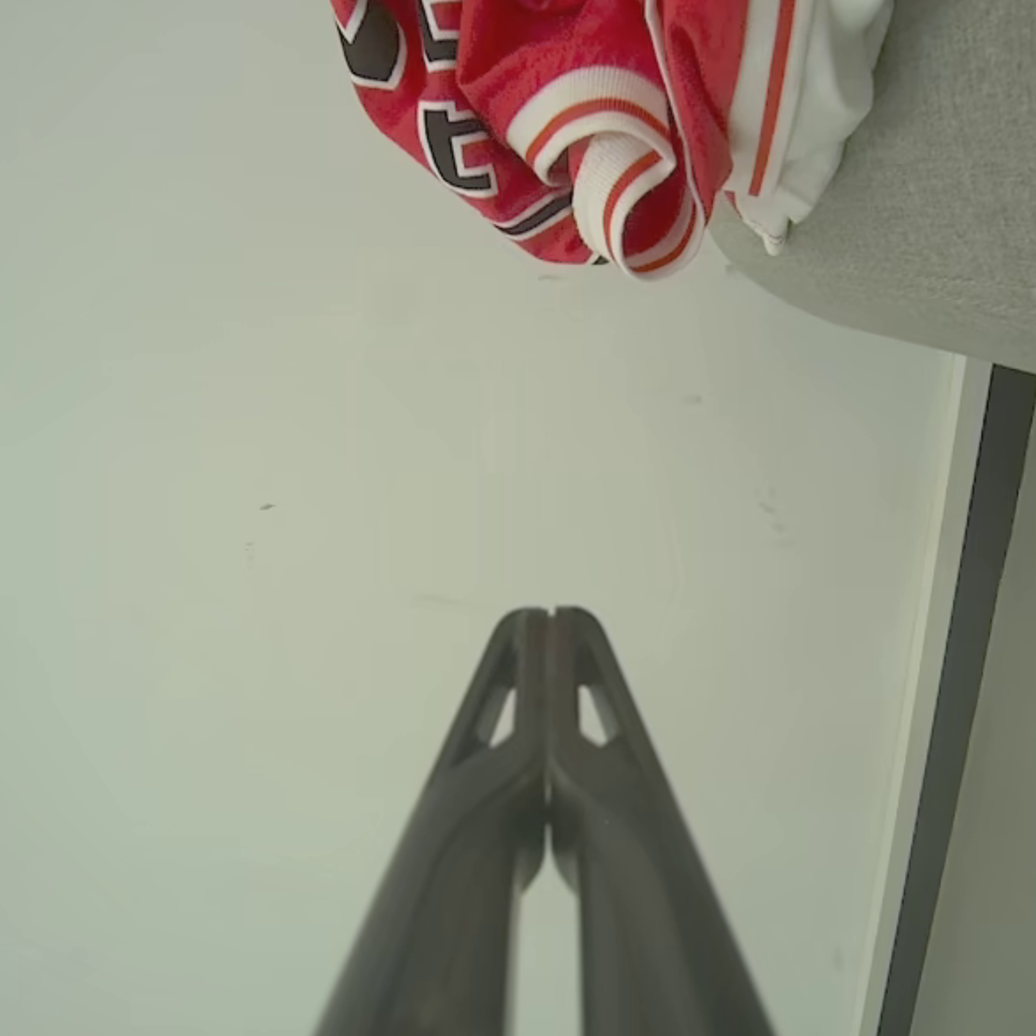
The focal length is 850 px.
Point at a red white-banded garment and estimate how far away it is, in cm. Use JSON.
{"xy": [593, 52], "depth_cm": 20.4}
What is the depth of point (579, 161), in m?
0.22
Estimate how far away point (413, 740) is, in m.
0.72
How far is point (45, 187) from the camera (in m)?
0.52
